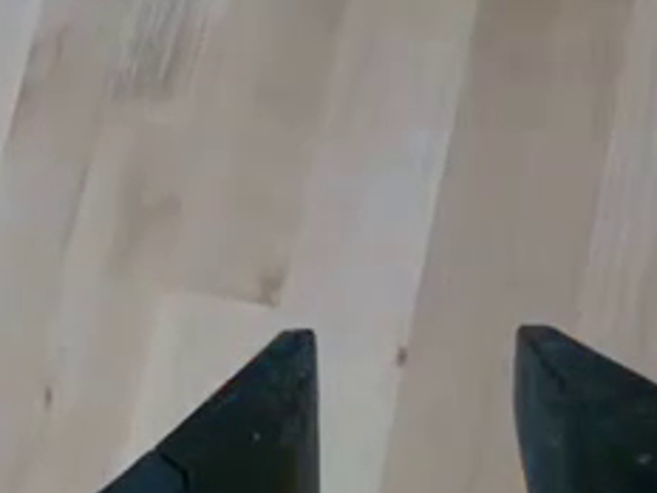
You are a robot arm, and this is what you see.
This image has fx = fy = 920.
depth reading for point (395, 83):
29.2 centimeters
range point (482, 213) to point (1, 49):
22.4 centimeters
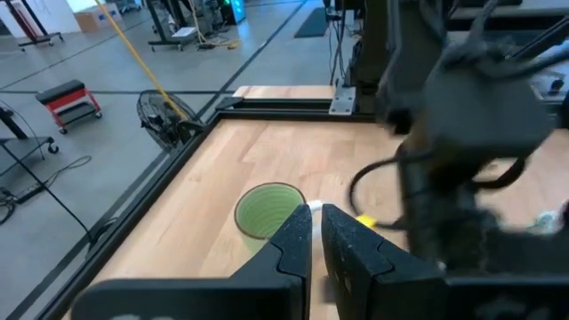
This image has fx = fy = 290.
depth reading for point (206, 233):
46.8 centimeters
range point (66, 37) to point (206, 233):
749.3 centimeters
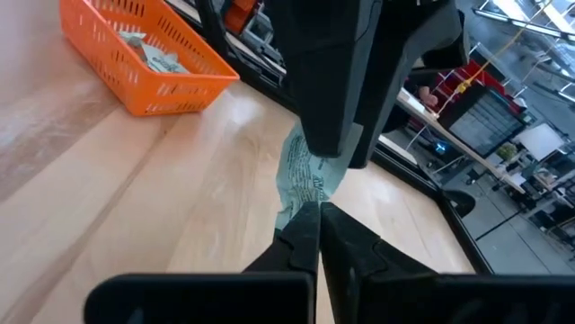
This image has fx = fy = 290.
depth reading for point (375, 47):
11.9 centimeters
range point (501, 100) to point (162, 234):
253.5 centimeters
